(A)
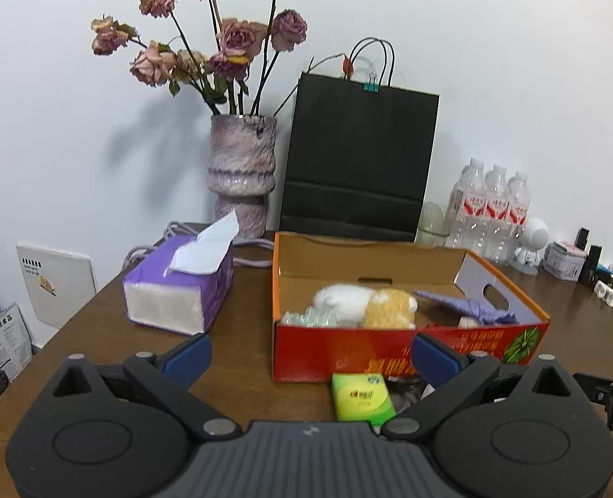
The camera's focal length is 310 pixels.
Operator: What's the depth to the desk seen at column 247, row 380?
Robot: 11.0in
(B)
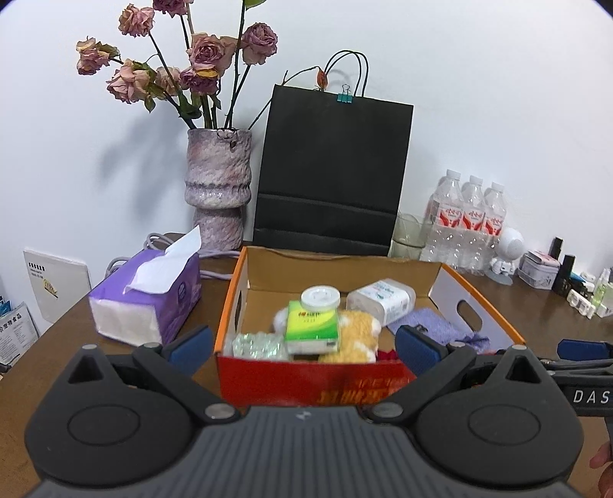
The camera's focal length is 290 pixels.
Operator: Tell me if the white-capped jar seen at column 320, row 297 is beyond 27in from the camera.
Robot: nope
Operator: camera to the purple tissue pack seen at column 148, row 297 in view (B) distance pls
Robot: 10.2in
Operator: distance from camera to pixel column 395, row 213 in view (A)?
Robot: 21.6in
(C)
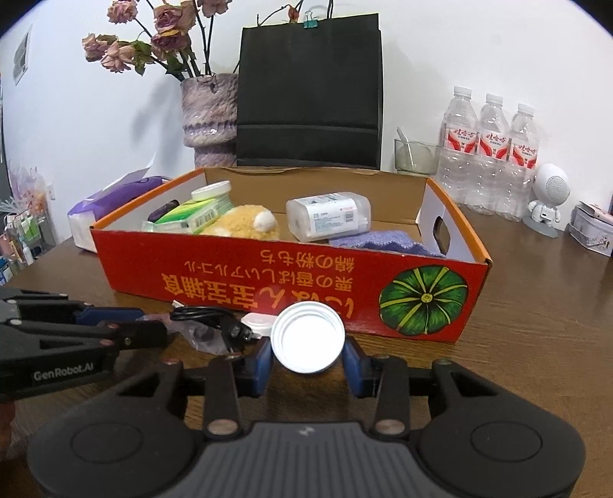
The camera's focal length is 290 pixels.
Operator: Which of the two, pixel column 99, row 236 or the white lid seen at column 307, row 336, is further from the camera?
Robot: pixel column 99, row 236
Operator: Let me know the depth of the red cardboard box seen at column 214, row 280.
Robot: 7.9in
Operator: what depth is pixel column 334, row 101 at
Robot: 15.1in
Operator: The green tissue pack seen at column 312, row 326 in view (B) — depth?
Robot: 10.3in
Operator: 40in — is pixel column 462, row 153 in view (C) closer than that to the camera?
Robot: yep
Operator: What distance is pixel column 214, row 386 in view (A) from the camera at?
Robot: 10.4in
